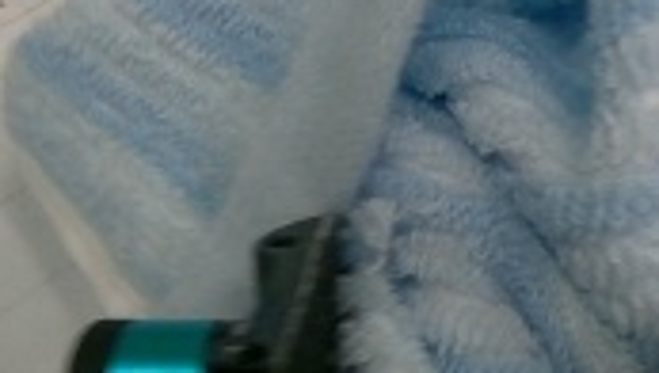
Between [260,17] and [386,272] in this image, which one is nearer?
[386,272]

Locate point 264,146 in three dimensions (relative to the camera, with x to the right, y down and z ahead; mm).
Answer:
(-9, -6, 128)

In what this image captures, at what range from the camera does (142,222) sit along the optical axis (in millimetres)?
133

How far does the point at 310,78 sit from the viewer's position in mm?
125

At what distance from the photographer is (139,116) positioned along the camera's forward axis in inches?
5.54

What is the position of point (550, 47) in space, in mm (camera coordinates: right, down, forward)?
(33, -21, 122)

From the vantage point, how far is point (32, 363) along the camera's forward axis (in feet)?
0.453

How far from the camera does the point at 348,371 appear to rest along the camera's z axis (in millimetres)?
94

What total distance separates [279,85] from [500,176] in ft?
0.129

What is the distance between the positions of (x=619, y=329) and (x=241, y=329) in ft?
0.145

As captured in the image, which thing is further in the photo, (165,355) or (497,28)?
(497,28)

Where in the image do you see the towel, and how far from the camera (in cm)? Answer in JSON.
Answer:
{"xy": [531, 138], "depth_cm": 11.0}

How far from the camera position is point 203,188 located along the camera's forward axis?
133 millimetres

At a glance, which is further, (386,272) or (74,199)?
(74,199)

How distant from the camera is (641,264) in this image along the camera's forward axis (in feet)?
0.302

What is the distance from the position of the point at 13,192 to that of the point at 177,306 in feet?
0.164

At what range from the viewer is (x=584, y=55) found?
11.7 centimetres
